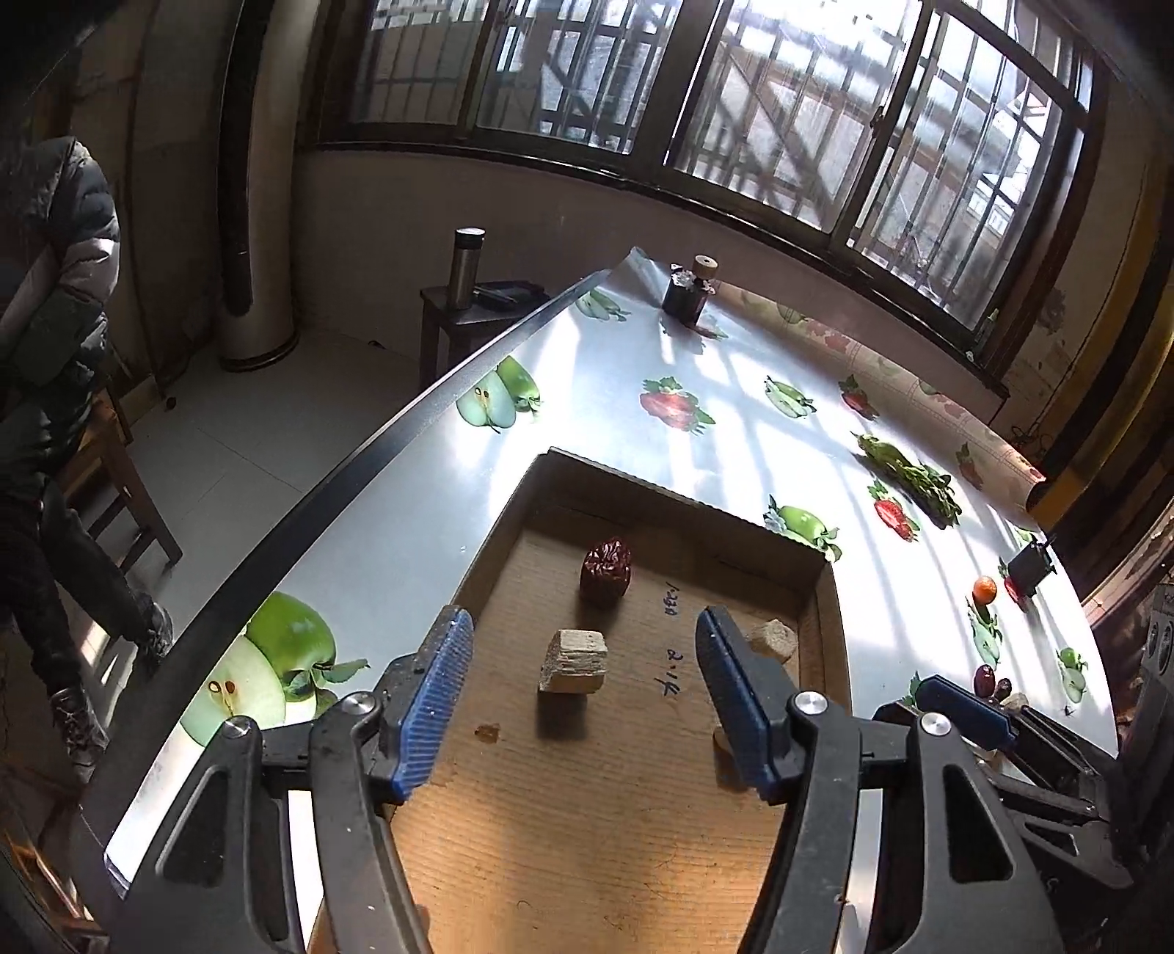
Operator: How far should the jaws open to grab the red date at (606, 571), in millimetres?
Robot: approx. 26 mm
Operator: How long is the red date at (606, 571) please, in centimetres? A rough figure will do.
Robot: approx. 4 cm
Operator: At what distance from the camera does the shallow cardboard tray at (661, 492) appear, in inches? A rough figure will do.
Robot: approx. 10 in
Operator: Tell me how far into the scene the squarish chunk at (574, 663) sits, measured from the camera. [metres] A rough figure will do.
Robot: approx. 0.18 m
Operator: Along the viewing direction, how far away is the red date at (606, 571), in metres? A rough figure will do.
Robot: approx. 0.23 m
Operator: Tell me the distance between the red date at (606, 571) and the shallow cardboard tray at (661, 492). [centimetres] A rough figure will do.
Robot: approx. 6 cm
